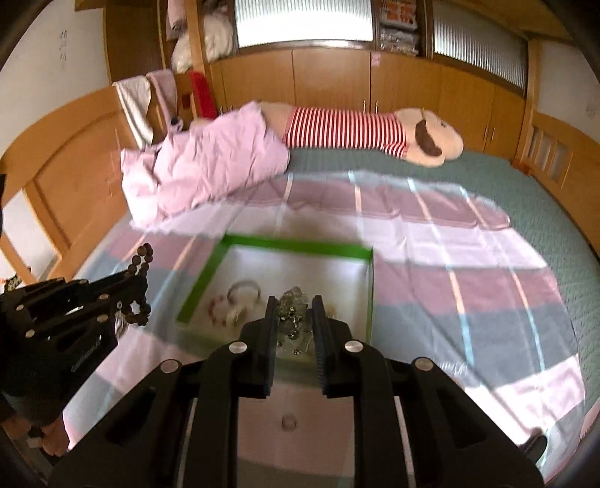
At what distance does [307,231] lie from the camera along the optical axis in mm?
528

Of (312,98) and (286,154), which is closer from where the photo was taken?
(286,154)

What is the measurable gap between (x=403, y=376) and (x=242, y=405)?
0.29 m

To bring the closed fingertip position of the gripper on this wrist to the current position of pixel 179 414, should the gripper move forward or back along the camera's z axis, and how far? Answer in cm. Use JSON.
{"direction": "back", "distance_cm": 7.7}

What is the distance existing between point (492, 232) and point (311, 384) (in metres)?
0.61

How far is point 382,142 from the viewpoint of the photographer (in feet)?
2.83

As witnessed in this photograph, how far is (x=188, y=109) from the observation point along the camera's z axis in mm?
897

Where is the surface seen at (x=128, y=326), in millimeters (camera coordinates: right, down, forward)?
(-341, 165, 354)

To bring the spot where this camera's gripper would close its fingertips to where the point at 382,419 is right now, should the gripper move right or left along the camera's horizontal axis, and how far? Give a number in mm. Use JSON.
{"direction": "right", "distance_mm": 22}

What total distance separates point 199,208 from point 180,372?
644mm

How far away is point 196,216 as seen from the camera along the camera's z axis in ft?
2.00

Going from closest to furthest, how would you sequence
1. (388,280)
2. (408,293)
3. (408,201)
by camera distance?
(408,293), (388,280), (408,201)

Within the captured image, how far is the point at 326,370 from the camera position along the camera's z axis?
0.234ft

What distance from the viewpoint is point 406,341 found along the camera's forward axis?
1.035 ft

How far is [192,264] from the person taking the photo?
0.47 metres

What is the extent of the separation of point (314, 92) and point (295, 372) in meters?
1.17

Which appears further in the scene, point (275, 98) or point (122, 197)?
point (275, 98)

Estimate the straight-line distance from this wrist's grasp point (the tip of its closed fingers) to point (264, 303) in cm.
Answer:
27.6

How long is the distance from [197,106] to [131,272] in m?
1.11

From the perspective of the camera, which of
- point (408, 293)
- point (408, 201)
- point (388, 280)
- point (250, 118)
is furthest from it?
point (250, 118)

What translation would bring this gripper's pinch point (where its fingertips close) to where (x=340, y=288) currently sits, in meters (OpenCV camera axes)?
(0.077, 0.042, 0.277)

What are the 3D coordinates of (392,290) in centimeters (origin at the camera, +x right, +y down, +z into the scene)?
(17.2, 8.3, 38.8)

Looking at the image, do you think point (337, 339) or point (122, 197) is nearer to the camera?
point (337, 339)

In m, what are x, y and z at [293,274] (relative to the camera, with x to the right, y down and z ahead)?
(-0.006, 0.057, 0.437)

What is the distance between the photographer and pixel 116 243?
0.55m

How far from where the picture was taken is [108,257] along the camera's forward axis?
1.643 ft

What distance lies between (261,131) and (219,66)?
0.68 meters
